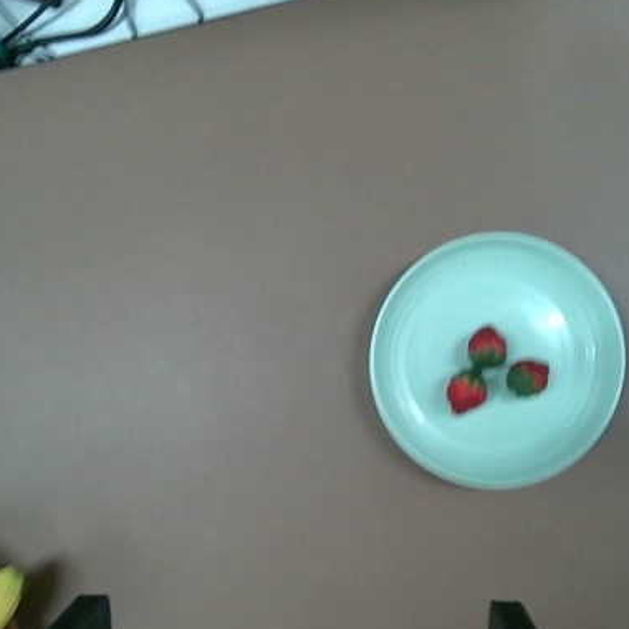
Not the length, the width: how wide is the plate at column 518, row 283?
19.9 cm

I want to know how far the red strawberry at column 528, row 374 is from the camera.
49.4 cm

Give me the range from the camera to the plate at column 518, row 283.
51.9 cm

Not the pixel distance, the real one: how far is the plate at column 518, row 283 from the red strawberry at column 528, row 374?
7.9 cm

